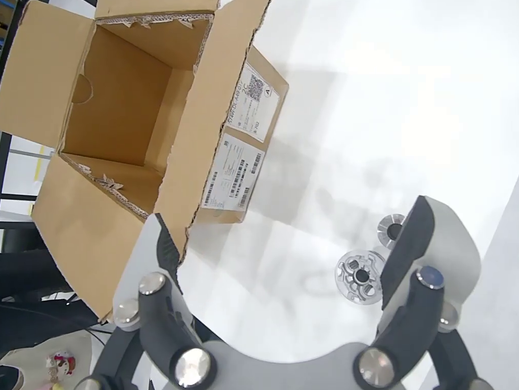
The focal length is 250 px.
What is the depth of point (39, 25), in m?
0.372
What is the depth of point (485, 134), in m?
0.270
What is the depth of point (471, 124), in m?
0.277
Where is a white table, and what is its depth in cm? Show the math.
Location: (411, 72)
Edges: (274, 132), (504, 209)
Size in pixels = sqrt((504 - 274)**2 + (209 - 132)**2) = 243 px
Real size ~ 31.5 cm
Depth = focal length * real size / size in pixels = 250 * 31.5 / 243 = 32.4 cm
